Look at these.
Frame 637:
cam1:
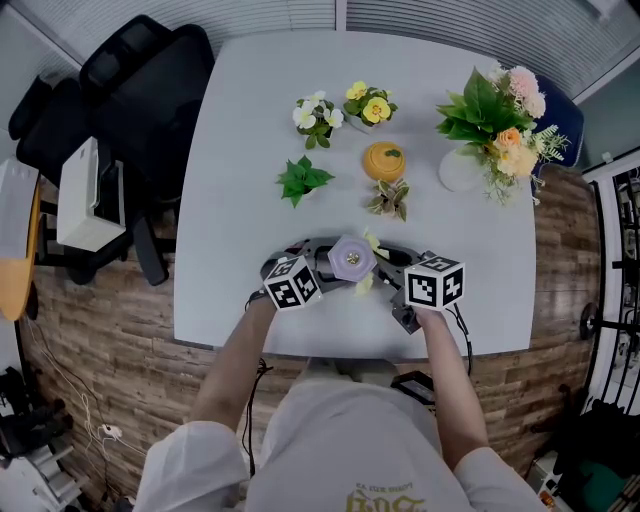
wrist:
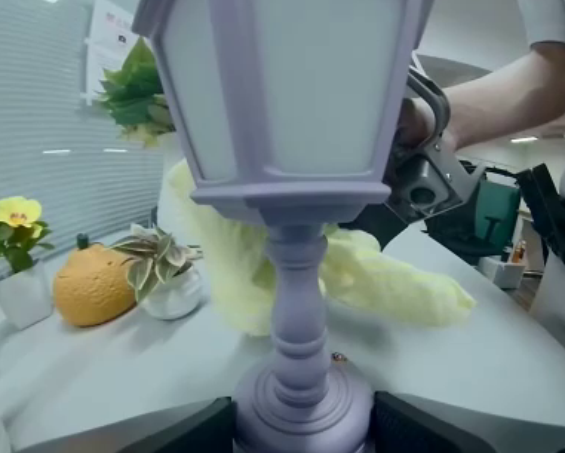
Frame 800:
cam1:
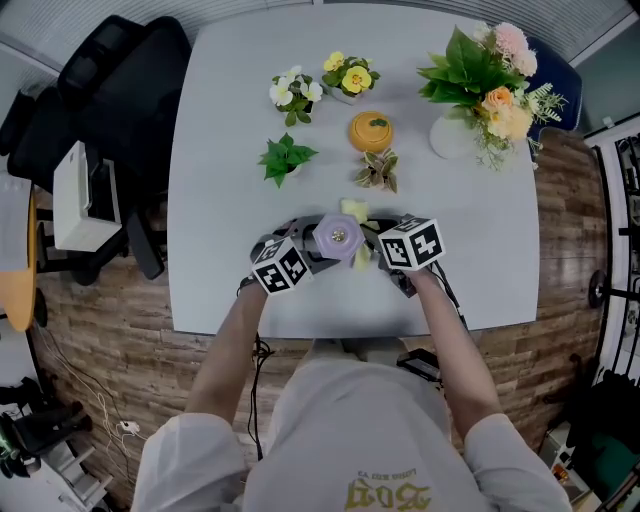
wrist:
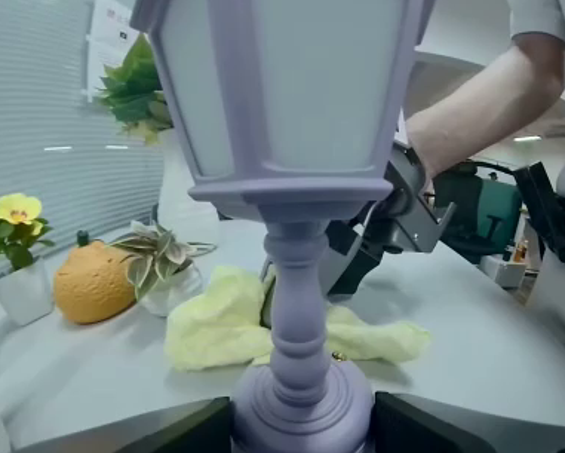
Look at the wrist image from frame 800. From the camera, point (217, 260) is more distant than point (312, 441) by 28cm.
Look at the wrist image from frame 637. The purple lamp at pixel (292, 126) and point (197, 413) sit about 9cm from each other.
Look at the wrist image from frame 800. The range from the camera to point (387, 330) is 11cm.
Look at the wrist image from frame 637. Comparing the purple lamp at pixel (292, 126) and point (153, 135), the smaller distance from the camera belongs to the purple lamp at pixel (292, 126).
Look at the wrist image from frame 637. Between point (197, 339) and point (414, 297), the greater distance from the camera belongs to point (197, 339).
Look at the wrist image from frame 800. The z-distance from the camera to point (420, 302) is 19cm.
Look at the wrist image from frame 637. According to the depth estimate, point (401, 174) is 16cm from the camera.
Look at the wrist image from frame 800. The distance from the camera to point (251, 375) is 9cm.
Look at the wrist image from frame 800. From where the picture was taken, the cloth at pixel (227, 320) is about 12cm away.
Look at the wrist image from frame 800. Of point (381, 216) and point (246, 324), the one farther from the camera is point (381, 216).
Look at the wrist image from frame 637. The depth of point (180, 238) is 35cm.
